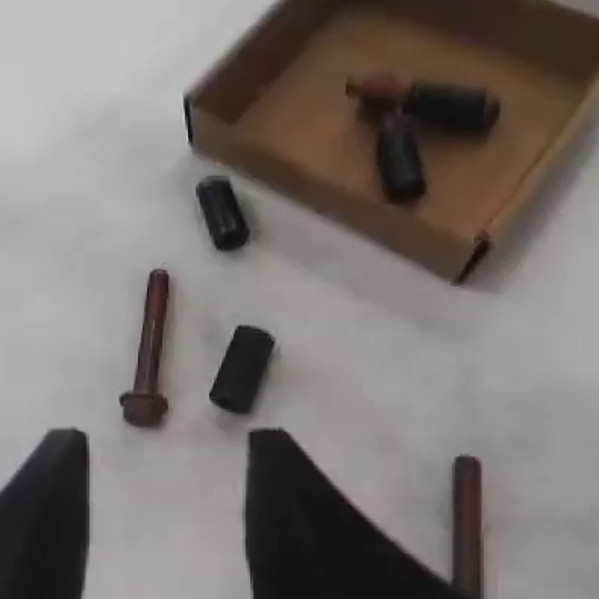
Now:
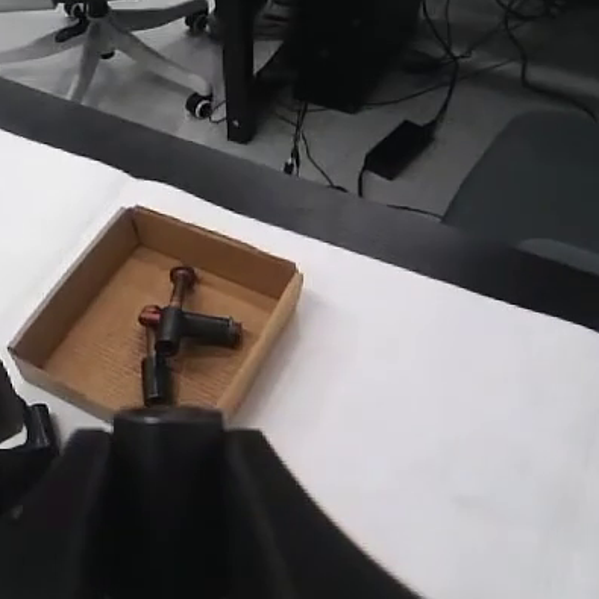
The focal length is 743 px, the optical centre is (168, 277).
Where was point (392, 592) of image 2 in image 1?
on the gripper
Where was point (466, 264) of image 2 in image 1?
out of view
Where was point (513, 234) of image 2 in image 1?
out of view
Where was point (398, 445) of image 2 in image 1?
out of view
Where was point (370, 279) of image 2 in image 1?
out of view
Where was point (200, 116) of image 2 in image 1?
out of view
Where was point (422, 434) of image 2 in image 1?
out of view
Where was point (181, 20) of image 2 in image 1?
out of view
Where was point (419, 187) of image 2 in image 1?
hidden
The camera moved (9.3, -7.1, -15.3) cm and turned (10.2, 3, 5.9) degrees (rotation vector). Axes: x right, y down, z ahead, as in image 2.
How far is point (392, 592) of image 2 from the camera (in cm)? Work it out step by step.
Same point in image 1: it moves with the camera, so can't triangulate
Estimated depth ~ 7.4 cm
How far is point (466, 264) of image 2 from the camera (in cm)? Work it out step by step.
Same point in image 1: out of view, so can't triangulate
Estimated depth ~ 56.4 cm
